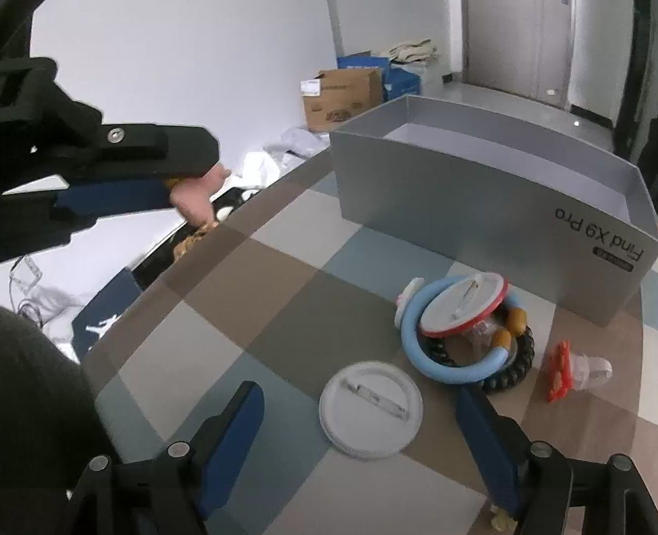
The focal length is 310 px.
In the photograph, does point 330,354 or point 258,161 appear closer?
point 330,354

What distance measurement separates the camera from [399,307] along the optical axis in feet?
0.431

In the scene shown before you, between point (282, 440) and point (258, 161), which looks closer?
point (282, 440)

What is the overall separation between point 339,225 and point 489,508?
0.579ft

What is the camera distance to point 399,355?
0.129 metres

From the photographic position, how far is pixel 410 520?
7.9 centimetres

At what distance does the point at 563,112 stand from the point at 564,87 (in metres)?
0.207

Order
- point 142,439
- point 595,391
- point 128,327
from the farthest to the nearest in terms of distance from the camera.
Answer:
point 128,327 → point 142,439 → point 595,391

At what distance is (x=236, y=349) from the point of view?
0.476 ft

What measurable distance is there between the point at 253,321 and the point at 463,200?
4.77 inches

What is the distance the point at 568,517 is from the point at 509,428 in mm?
66

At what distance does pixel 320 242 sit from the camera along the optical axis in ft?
0.627

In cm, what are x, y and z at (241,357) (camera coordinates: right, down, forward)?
(-4.3, 4.3, 14.1)

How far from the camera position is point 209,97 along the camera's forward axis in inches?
32.05

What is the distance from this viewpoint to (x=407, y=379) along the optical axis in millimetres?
117

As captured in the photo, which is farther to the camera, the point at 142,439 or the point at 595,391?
the point at 142,439

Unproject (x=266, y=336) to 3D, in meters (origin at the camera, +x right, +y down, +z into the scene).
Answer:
(-0.031, 0.033, 0.148)

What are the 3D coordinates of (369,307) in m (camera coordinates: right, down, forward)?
(0.020, 0.020, 0.150)

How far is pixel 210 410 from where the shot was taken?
12.3 centimetres

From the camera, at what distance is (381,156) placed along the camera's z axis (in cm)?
15.1

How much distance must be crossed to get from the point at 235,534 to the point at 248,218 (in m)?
0.199

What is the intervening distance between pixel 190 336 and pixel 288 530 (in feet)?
0.365

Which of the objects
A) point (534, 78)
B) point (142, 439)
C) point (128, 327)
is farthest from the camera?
point (534, 78)
